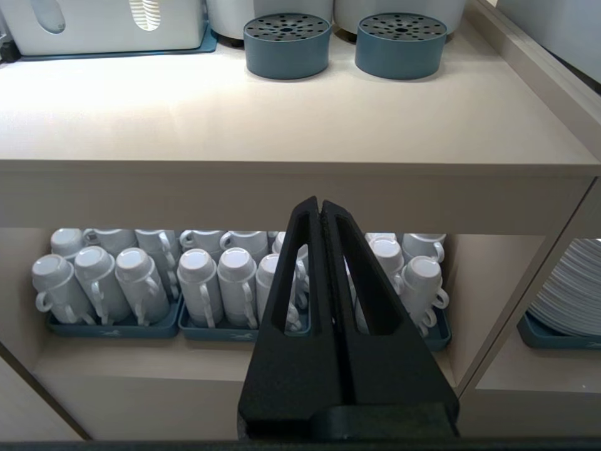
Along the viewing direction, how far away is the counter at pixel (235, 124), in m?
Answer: 0.462 m.
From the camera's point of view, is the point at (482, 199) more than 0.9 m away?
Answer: No.
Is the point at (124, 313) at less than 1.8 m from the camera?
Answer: Yes.
